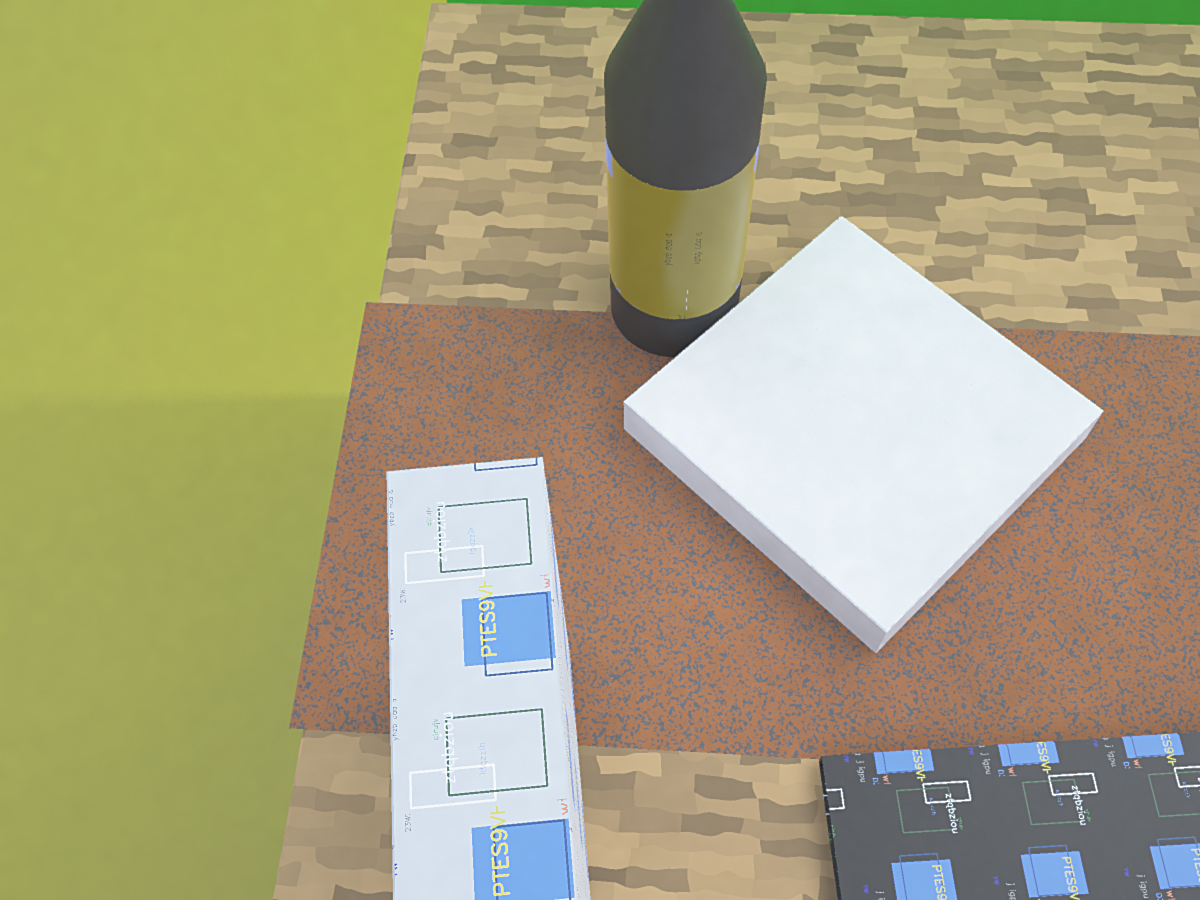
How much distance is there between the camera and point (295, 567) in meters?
1.462

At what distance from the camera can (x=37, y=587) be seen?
1.458 m

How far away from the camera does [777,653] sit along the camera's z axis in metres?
0.659

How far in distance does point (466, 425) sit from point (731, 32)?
0.893 feet

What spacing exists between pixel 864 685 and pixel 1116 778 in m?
0.125

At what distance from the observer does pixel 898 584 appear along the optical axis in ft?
2.100

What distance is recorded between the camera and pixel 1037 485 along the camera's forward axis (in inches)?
27.19

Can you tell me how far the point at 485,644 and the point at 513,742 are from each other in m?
0.035

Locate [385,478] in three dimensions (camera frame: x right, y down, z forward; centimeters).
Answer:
(-11.9, 1.6, 71.2)

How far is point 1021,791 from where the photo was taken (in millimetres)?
611

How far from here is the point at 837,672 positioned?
2.144ft

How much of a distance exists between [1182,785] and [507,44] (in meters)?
0.605

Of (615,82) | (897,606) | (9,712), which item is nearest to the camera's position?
(615,82)

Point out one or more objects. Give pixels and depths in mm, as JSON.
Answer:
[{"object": "box", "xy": [859, 427], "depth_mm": 682}]

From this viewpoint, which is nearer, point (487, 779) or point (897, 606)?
point (487, 779)

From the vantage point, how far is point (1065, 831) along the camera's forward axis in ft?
1.975

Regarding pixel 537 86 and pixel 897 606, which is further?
pixel 537 86

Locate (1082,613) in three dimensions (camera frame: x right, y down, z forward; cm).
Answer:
(25.0, 8.5, 66.5)
